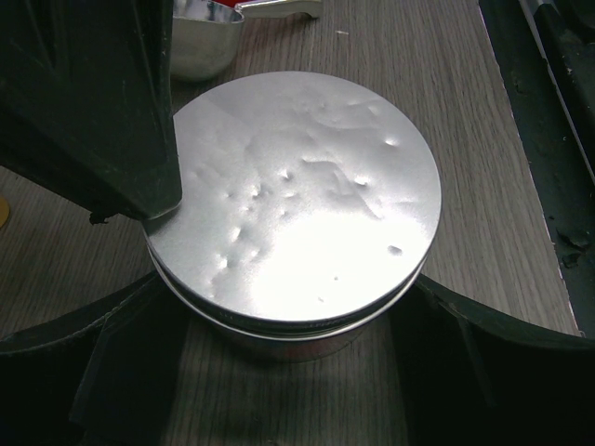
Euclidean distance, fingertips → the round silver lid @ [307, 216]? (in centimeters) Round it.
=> 6
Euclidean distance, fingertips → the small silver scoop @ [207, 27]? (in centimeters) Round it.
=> 12
